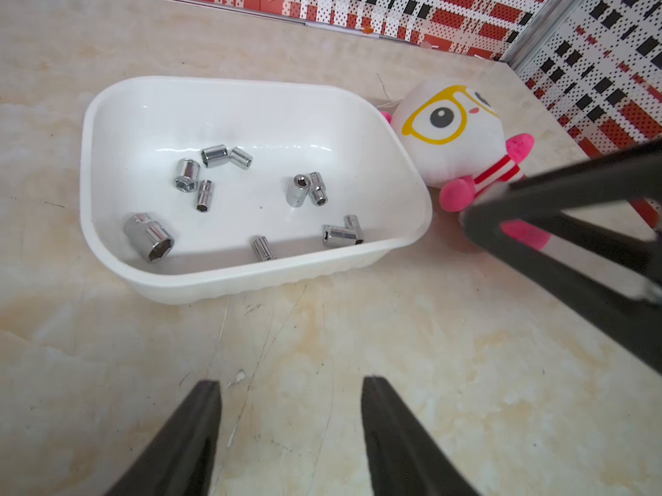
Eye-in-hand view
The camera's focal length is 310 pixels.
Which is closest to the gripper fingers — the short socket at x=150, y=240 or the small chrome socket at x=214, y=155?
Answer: the short socket
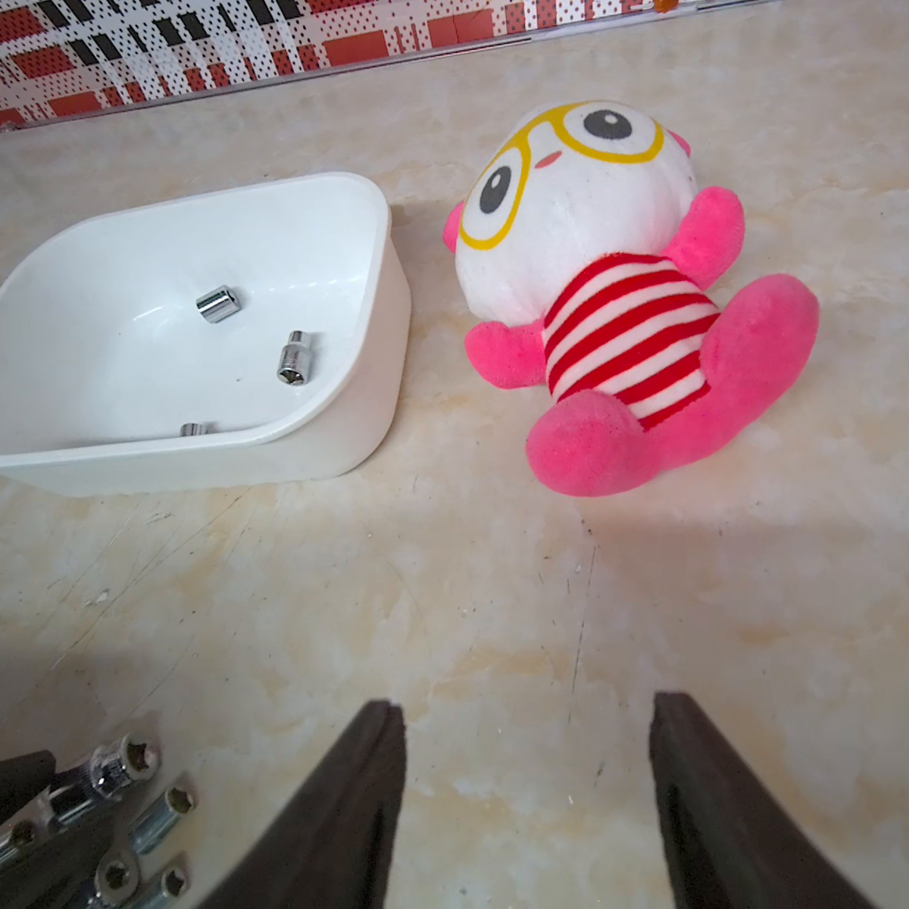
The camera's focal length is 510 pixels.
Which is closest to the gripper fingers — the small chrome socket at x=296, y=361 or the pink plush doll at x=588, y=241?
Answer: the pink plush doll
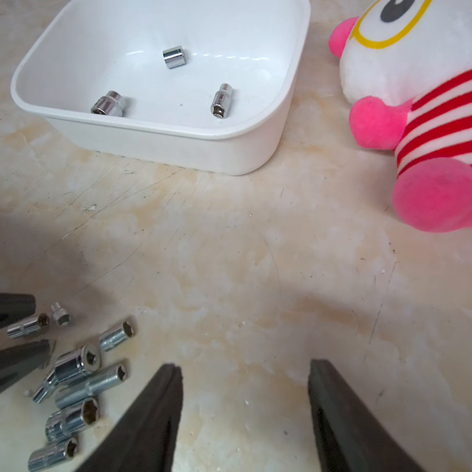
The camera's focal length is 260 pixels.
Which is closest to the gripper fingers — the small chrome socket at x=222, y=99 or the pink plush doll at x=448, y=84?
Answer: the pink plush doll
